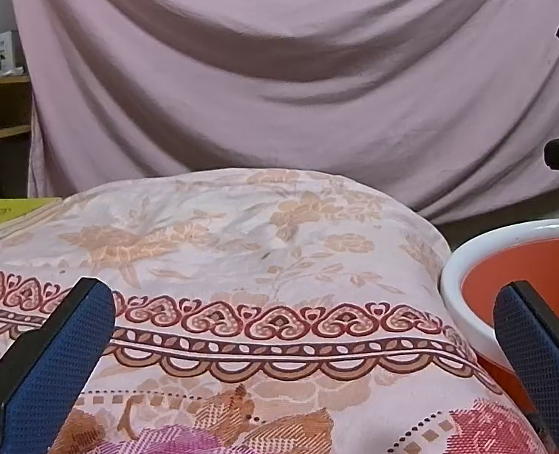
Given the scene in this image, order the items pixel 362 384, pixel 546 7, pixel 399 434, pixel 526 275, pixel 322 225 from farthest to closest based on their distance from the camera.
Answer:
pixel 546 7
pixel 526 275
pixel 322 225
pixel 362 384
pixel 399 434

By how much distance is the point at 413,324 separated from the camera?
21.4 cm

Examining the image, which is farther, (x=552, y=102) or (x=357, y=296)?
(x=552, y=102)

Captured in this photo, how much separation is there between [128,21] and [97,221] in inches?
33.88

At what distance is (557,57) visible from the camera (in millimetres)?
929

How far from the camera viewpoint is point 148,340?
0.216 m

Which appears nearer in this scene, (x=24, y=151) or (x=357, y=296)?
(x=357, y=296)

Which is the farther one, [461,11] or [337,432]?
[461,11]

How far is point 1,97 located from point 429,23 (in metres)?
1.156

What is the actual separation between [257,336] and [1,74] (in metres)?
1.108

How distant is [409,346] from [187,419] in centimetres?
10.2

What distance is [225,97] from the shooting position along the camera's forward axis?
107.5 cm

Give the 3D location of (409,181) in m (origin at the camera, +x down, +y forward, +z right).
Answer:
(-0.105, 1.078, 0.317)

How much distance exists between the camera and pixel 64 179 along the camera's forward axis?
112.7 cm

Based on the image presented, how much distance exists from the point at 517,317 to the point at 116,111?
1158 mm

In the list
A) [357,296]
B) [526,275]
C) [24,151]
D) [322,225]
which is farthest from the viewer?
[24,151]

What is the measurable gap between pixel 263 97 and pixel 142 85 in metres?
0.309

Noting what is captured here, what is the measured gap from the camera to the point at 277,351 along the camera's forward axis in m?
0.205

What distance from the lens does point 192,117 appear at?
1.073 metres

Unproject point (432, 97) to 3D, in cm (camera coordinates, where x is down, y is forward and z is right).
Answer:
(-30.8, 103.1, 37.4)

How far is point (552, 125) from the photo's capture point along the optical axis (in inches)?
39.66

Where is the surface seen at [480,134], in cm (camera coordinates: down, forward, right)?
(-21.4, 102.0, 49.2)

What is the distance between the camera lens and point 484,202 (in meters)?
1.087
